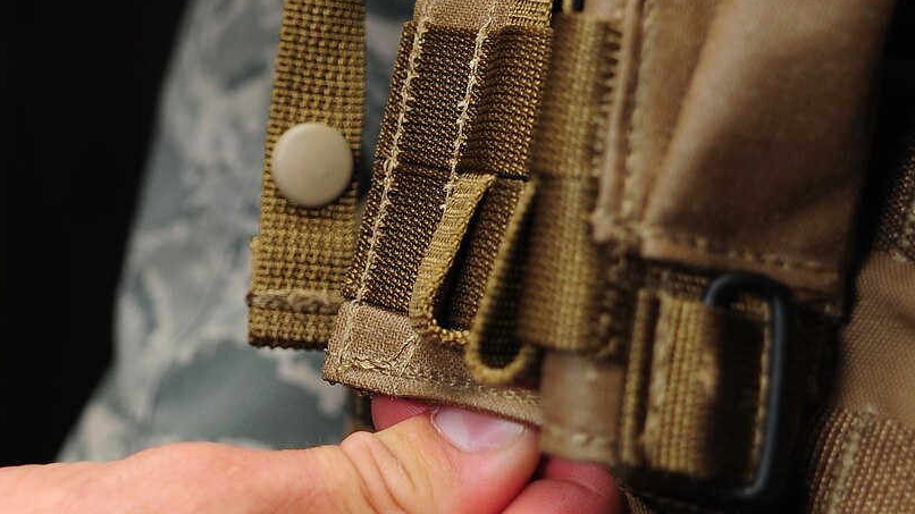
Actual length of the metal buckle seen at (772, 392), please. -> Around 3.7 cm
For this image, determine the depth of the metal buckle seen at (772, 392). -> Around 40.6 cm
